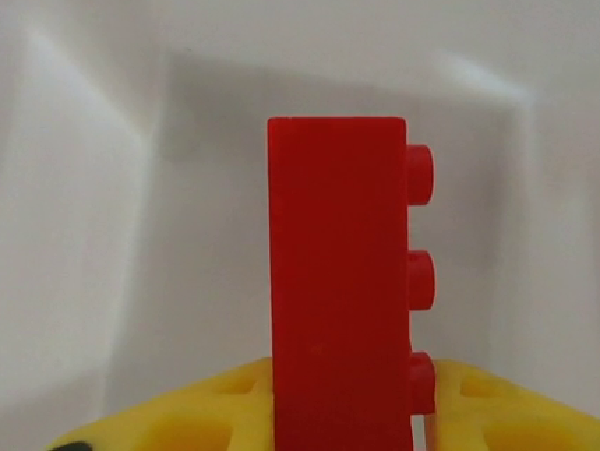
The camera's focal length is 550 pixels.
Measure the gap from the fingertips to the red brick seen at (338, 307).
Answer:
The straight-line distance between the gripper tips and the red brick seen at (338, 307) is 2.5 cm.
